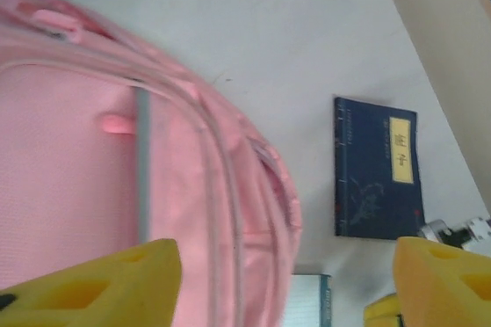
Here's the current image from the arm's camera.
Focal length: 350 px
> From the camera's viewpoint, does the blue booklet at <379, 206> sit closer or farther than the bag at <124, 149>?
Farther.
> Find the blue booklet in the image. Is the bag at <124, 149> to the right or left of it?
Left.
